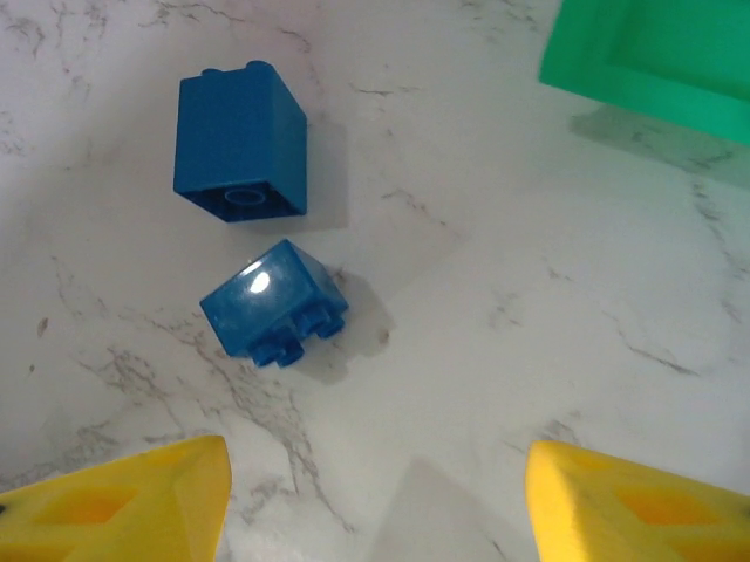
the blue legos near x=240, y=145 lateral side relative to the gripper	Left
forward distance from the gripper tips along the gripper's axis to the blue legos near x=240, y=145	2.8 in
